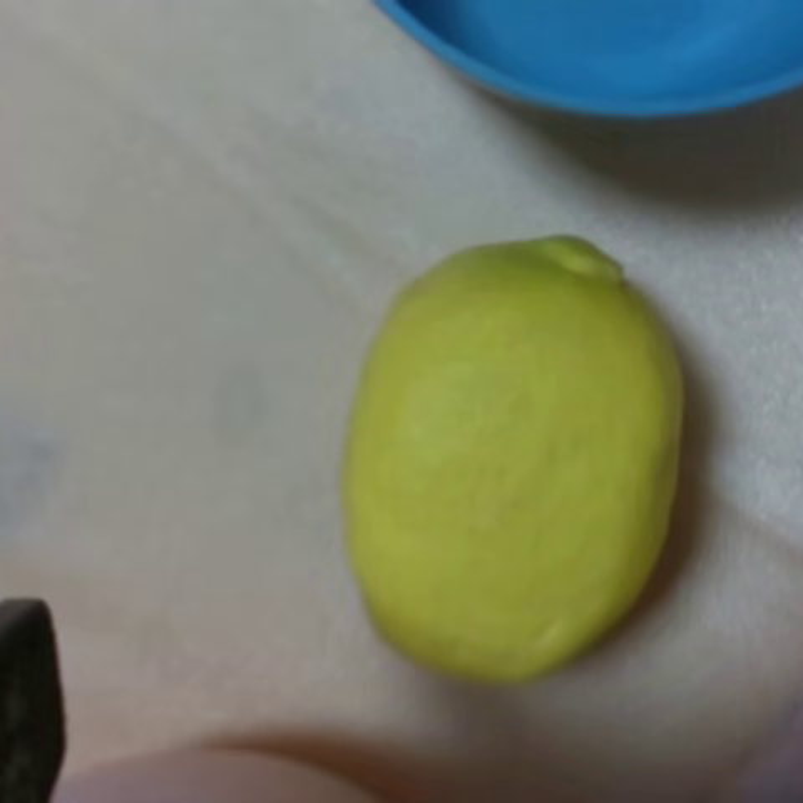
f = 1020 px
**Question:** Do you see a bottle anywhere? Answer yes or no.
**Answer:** no

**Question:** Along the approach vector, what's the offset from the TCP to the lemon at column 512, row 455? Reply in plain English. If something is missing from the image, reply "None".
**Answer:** 38 mm ahead.

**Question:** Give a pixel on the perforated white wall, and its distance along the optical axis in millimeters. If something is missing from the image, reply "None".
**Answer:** None

